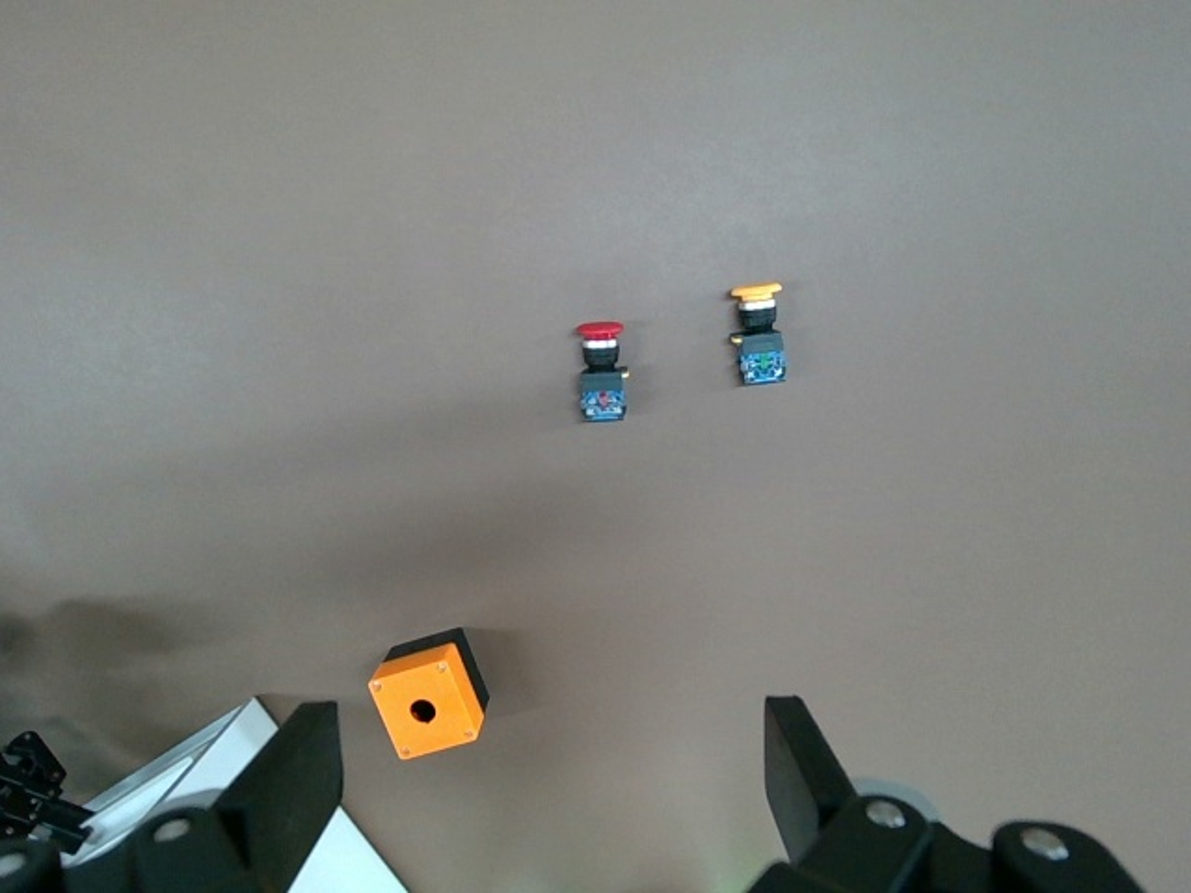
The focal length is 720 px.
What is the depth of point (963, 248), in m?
0.57
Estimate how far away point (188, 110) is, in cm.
56.6
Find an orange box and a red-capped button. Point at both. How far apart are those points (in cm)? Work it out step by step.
Orange box: at (428, 689), depth ≈ 59.6 cm
Red-capped button: at (592, 330), depth ≈ 57.1 cm
Gap across the image ≈ 32.3 cm
Depth gap = 59.6 − 57.1 = 2.5 cm
Straight-line distance = √(gap across the image² + depth gap²) = √(32.3² + 2.5²) = 32.4 cm
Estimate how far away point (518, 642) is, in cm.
65.2
